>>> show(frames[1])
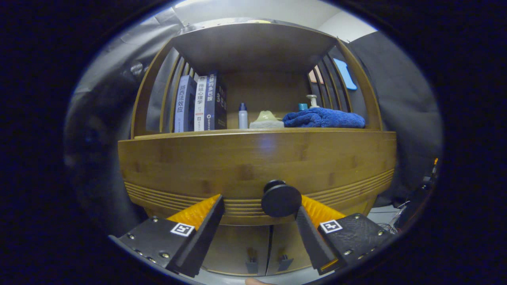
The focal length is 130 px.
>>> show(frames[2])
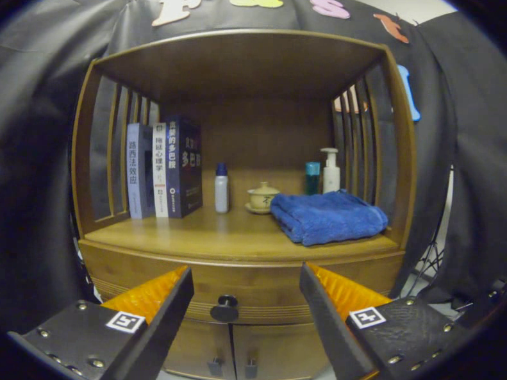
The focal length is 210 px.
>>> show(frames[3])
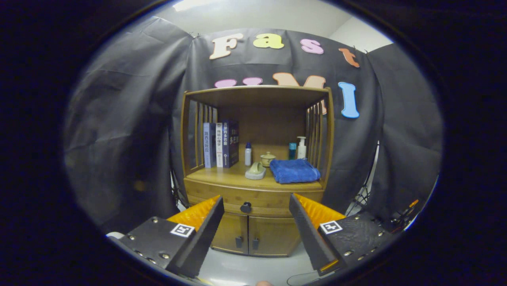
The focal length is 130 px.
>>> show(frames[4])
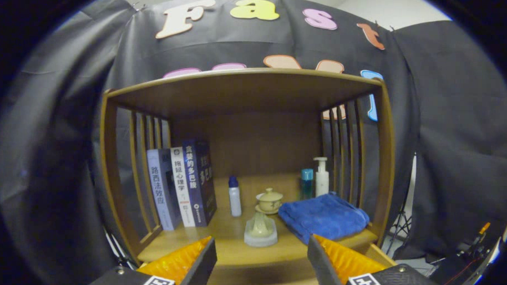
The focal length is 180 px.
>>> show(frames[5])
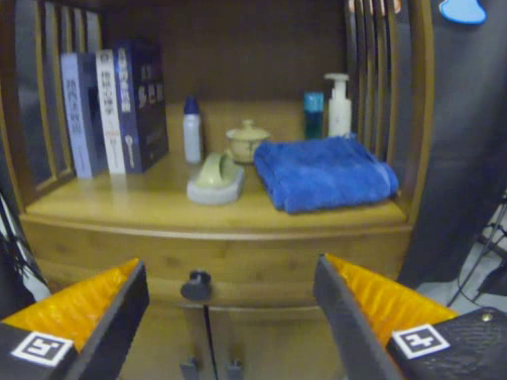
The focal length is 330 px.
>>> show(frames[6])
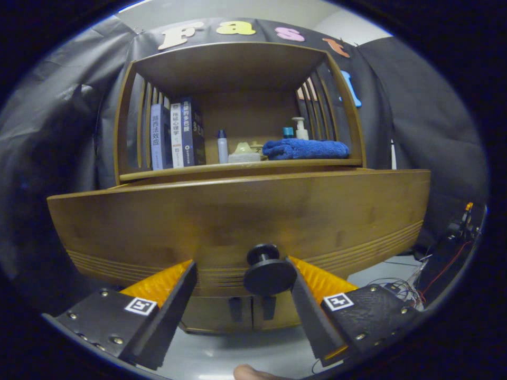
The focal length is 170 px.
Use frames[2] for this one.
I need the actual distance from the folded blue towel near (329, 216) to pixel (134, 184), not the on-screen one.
40.5 centimetres
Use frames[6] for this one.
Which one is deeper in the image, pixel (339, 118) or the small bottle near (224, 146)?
Pixel (339, 118)
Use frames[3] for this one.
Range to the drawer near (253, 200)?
41.9 centimetres
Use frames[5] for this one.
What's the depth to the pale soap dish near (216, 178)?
44.9 centimetres
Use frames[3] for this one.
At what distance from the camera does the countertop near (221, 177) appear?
50.9 centimetres
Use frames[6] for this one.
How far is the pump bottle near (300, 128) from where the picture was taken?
56.7 centimetres
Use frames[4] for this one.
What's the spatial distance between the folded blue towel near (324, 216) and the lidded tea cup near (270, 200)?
18.0 centimetres
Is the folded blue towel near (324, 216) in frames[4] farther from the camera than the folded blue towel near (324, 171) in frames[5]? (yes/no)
No
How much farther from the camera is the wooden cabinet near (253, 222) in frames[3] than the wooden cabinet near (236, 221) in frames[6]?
31.2 centimetres
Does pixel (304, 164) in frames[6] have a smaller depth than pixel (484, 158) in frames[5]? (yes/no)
Yes
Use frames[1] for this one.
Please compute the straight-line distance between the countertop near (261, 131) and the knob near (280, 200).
9.6 centimetres
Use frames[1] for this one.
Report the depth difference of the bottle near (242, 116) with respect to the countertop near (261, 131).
26.1 centimetres
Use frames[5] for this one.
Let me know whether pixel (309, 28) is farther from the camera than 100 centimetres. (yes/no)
No
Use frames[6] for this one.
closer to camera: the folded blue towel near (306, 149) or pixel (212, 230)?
Pixel (212, 230)
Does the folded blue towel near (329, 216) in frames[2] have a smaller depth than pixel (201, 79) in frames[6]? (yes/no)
Yes
